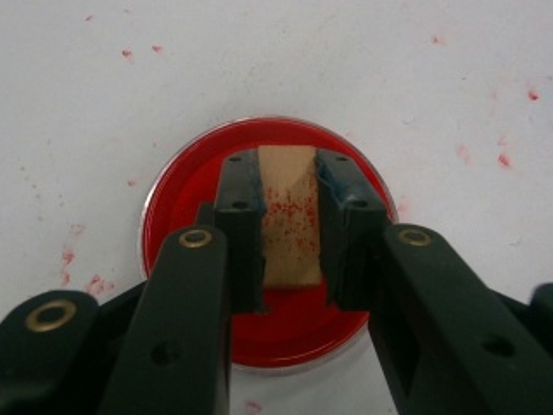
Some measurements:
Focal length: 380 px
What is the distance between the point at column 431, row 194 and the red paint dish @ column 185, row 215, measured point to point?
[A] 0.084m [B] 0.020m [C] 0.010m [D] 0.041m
[A] 0.084m
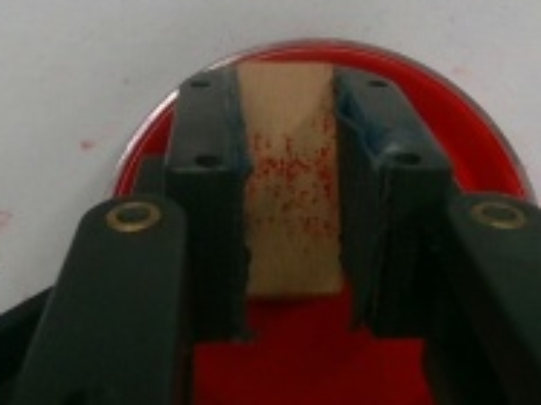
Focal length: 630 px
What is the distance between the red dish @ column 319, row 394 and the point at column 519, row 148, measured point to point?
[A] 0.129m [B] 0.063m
[B] 0.063m
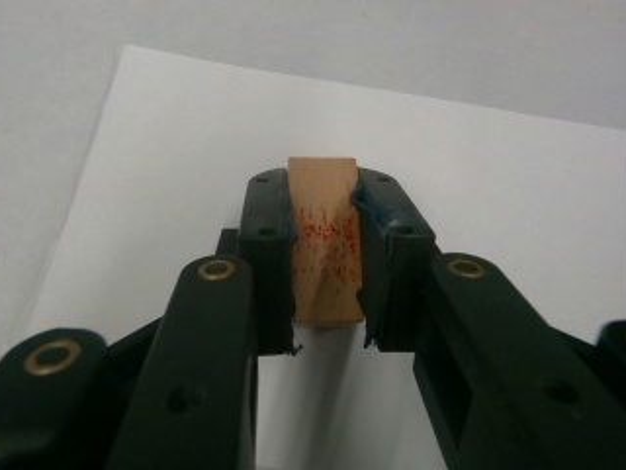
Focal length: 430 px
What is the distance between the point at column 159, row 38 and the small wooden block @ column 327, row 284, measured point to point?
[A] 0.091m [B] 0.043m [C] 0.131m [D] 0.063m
[A] 0.091m
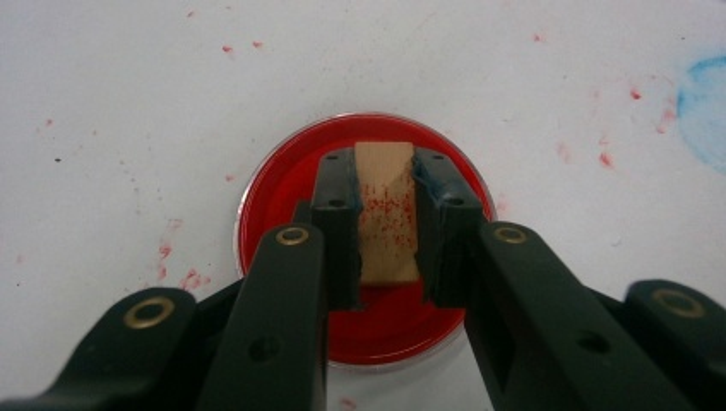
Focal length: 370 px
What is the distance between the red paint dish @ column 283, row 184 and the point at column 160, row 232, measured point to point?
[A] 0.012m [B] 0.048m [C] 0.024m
[B] 0.048m
